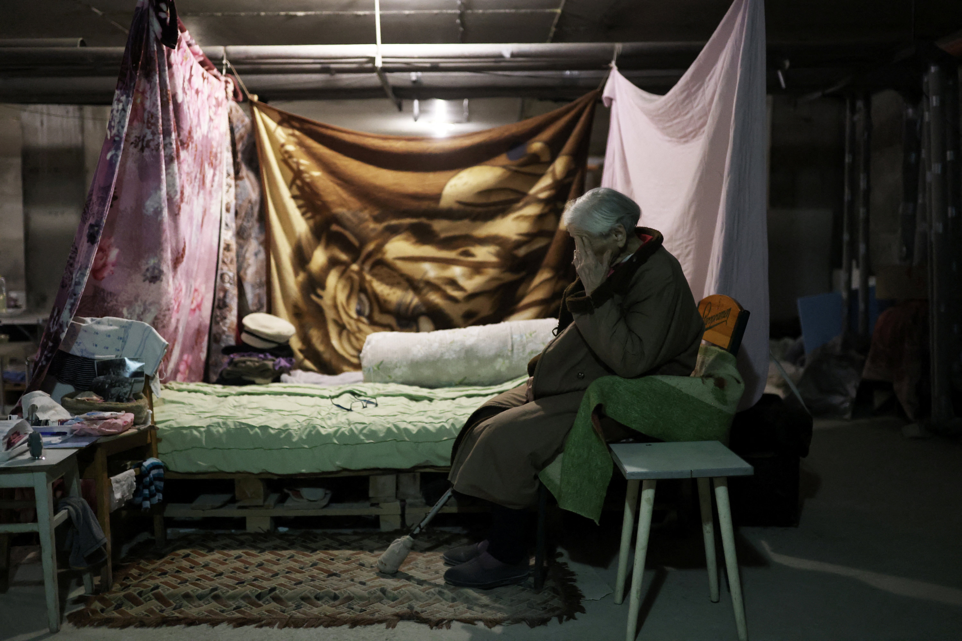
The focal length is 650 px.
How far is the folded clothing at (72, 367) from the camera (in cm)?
262.9
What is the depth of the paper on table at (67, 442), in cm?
213.7
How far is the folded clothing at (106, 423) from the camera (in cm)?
225.8
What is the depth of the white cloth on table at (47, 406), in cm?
234.6
